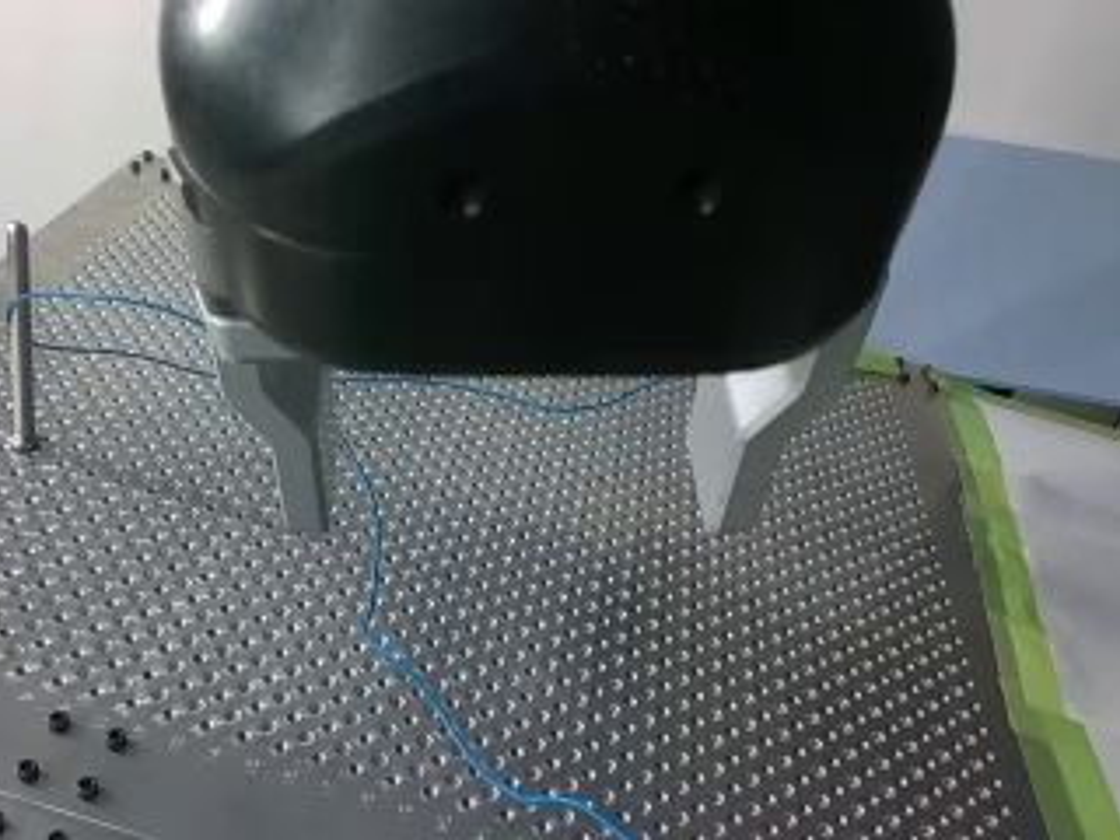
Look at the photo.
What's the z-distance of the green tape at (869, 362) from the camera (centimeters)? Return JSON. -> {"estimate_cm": 102.8}
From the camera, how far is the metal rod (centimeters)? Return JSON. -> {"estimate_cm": 61.7}
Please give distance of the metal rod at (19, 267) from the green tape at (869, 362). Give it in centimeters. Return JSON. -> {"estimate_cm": 77.6}
